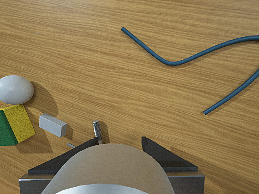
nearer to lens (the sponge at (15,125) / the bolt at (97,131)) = bolt
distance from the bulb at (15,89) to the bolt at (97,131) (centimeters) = 13.7
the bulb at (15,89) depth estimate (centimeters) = 19.0
